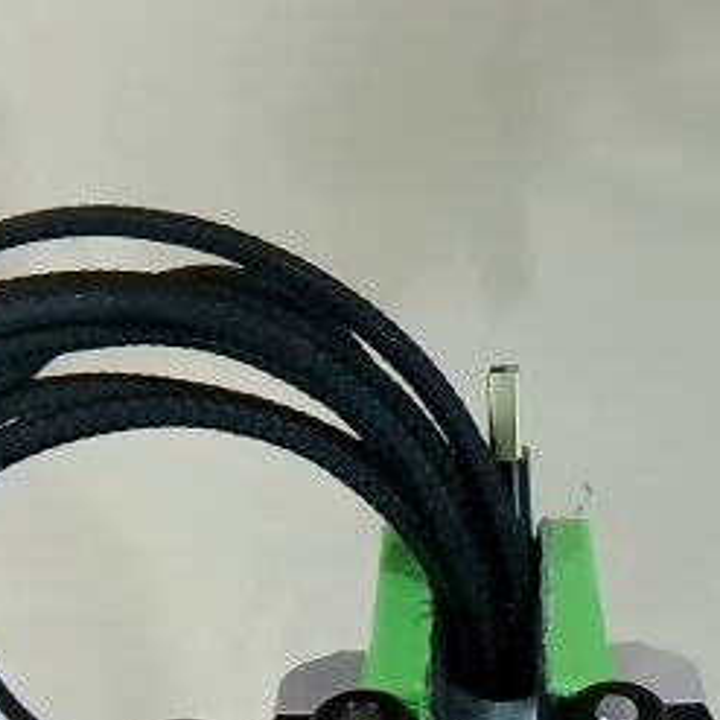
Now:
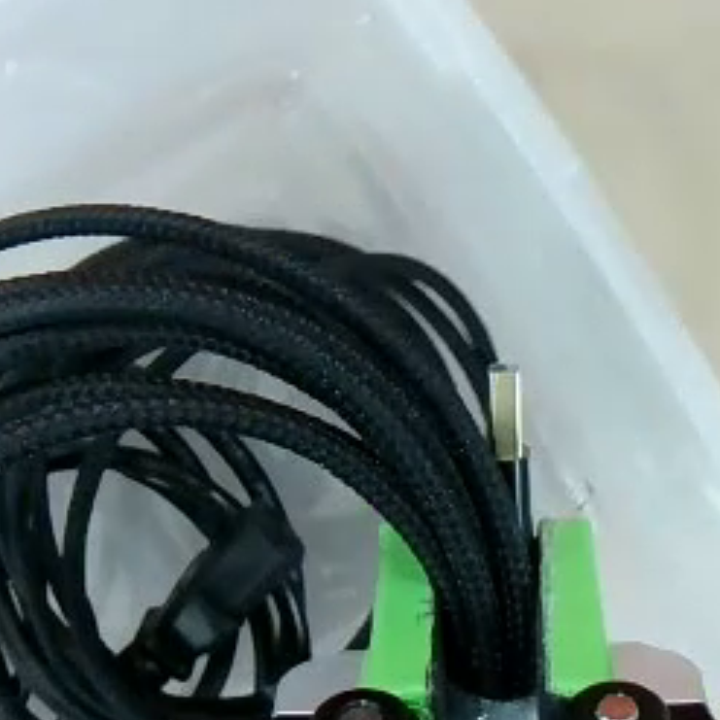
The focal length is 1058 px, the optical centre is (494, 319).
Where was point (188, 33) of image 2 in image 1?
out of view
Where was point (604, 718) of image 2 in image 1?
on the gripper
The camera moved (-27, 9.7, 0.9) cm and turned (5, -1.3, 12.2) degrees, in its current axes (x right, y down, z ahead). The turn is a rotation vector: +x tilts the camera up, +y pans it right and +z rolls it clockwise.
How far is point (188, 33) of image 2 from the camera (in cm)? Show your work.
In image 1: out of view, so can't triangulate
Depth by eye ≈ 21.4 cm
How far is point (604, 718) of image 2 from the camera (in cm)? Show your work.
In image 1: it moves with the camera, so can't triangulate
Depth by eye ≈ 10.7 cm
